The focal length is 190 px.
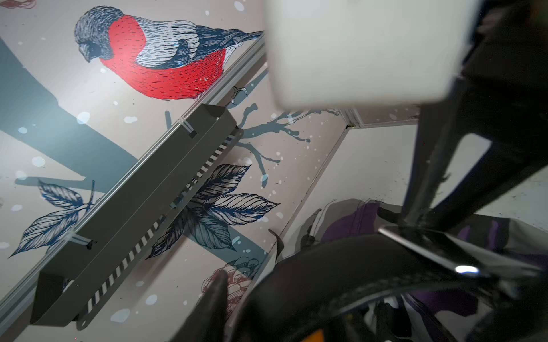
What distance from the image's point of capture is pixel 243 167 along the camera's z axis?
1.889ft

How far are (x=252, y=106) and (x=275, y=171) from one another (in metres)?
0.20

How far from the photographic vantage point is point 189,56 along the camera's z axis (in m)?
0.47

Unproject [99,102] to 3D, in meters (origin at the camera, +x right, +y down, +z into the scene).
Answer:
(-0.358, -0.125, 0.397)

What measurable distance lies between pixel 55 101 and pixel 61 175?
0.13 metres

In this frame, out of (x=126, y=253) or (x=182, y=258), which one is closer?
(x=126, y=253)

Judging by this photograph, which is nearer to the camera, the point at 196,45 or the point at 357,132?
the point at 196,45

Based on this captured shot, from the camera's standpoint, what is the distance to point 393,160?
1.710 ft

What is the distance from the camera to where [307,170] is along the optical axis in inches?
27.62

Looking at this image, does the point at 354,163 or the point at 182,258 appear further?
the point at 354,163

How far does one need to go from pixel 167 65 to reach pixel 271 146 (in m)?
0.34

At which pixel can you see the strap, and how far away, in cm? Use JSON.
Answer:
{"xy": [341, 281], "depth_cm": 6.5}

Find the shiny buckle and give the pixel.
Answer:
[430, 245]

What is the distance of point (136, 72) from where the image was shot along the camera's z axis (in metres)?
0.42

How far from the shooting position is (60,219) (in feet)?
1.24

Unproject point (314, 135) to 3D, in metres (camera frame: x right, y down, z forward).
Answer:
(0.152, -0.109, 0.706)

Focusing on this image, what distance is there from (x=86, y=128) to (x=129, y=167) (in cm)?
10.1

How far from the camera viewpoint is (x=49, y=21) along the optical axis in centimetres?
35.2

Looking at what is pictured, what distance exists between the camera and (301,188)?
2.273 feet
